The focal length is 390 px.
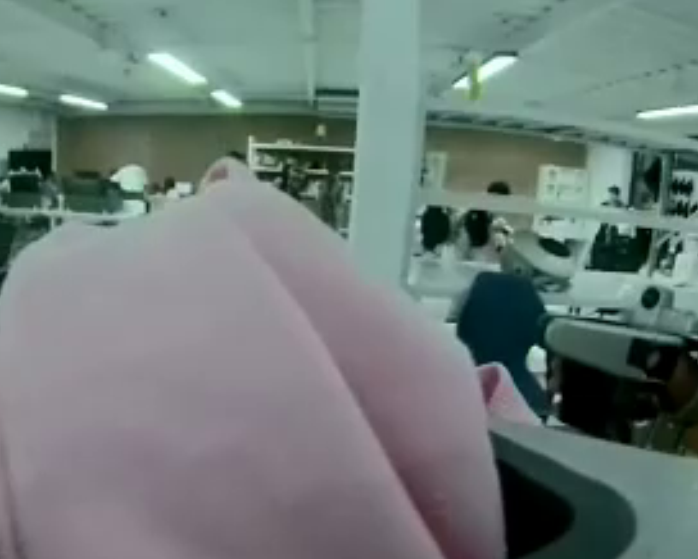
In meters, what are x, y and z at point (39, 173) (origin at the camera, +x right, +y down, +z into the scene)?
(-4.285, -1.425, 4.151)

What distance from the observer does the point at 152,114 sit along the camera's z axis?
4197 mm

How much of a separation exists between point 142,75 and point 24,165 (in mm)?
2368

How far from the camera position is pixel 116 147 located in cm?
429.6

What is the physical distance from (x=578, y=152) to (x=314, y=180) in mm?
3371

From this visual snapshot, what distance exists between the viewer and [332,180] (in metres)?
4.601

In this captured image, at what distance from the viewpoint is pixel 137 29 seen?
296.1 centimetres

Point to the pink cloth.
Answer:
(250, 439)

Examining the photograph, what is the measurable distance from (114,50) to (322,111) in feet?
8.115

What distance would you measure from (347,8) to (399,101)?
76.95 inches

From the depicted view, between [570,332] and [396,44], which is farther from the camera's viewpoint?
[396,44]

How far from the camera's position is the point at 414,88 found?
1592 mm

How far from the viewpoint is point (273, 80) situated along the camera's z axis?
4.122m

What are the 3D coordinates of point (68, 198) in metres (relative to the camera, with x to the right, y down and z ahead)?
(-3.723, -1.021, 4.197)

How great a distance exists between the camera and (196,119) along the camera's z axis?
426.9 centimetres

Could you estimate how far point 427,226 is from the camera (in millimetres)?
2097
